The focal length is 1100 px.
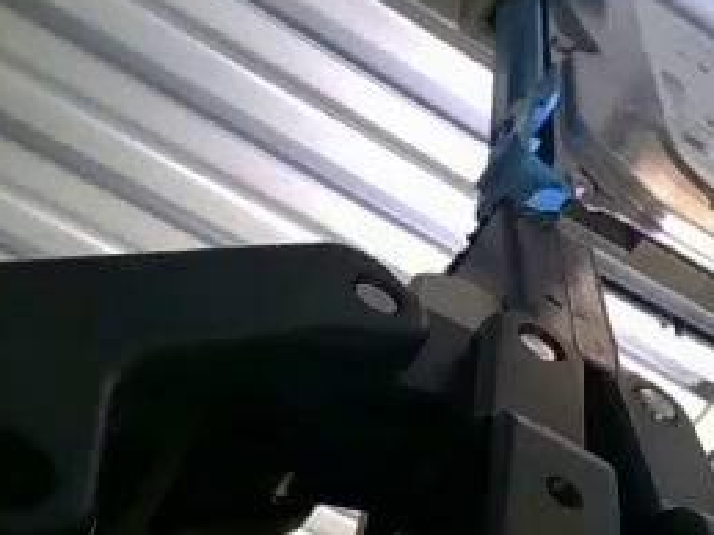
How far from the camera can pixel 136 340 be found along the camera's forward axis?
0.297ft

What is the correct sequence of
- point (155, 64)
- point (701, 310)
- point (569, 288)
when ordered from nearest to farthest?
point (569, 288)
point (701, 310)
point (155, 64)

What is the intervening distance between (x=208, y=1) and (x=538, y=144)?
0.175 metres

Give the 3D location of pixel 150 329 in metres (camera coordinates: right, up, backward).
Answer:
(-0.017, -0.005, -0.093)

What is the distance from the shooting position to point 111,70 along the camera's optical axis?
0.356 metres

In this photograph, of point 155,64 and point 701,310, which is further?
point 155,64

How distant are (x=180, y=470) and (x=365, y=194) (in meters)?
0.269

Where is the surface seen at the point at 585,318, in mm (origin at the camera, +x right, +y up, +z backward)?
(30, -7, -139)

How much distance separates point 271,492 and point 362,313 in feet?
0.065

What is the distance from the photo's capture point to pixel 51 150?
1.221ft

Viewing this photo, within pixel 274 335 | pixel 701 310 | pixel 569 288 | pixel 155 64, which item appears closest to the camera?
pixel 274 335

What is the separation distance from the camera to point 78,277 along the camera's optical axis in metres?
0.095

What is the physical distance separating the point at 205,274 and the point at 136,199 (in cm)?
28.2

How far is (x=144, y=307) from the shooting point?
9.5 centimetres

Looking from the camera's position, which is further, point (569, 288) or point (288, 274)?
point (569, 288)

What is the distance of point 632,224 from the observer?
0.183 meters

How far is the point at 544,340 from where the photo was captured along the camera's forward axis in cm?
12.4

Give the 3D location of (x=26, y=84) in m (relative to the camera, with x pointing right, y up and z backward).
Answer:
(-0.103, 0.058, -0.362)

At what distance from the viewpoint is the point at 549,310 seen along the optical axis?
0.136 m

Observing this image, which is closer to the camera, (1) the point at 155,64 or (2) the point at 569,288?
(2) the point at 569,288

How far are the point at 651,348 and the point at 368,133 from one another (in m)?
0.129

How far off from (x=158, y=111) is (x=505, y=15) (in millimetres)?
136

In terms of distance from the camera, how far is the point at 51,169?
37.6 centimetres
